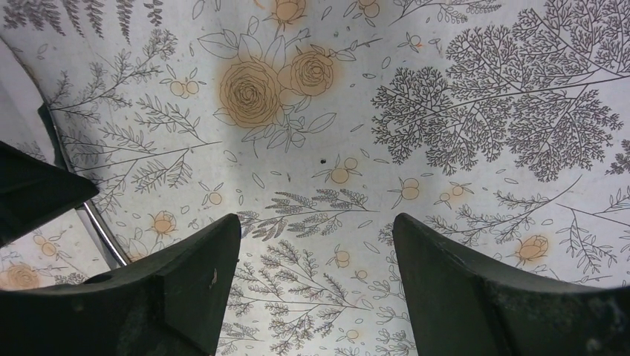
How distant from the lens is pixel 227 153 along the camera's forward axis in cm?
21.6

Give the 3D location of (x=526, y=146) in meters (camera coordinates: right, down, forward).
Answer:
(0.128, -0.022, 0.196)

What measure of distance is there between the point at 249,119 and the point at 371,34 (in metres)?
0.091

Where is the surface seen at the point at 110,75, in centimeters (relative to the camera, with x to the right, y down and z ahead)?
(-13.6, -7.0, 20.8)

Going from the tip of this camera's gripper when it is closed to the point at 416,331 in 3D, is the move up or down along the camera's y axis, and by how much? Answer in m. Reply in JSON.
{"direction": "down", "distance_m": 0.037}

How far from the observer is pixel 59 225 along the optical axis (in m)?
0.246

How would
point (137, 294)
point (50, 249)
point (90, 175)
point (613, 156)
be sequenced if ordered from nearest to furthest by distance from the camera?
point (137, 294)
point (613, 156)
point (90, 175)
point (50, 249)

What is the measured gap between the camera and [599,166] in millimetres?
195

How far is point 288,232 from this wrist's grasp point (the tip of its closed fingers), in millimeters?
84

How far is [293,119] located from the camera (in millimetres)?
205

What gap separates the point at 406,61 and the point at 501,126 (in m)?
0.071

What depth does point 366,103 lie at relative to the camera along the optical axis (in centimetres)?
19.8

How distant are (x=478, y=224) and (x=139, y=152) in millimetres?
237

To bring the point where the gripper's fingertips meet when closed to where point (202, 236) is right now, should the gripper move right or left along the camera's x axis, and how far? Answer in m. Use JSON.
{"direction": "left", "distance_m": 0.040}

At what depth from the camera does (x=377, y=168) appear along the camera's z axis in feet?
0.686

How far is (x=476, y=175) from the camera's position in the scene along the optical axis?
0.204 m

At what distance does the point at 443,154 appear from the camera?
20.2cm

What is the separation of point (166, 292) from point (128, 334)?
15mm

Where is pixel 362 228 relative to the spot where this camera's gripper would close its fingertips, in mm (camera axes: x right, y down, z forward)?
(32, 14, 73)

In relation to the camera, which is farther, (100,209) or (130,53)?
(100,209)

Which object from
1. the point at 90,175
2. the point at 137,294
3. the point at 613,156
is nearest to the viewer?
the point at 137,294

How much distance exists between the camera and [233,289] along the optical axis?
0.815 feet

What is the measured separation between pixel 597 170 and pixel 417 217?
11.2cm

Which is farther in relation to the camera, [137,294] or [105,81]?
[105,81]

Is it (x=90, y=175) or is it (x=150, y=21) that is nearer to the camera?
(x=150, y=21)

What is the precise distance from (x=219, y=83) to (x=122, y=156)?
8.9cm

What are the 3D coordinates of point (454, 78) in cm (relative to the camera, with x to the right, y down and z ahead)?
(8.0, -6.1, 18.9)
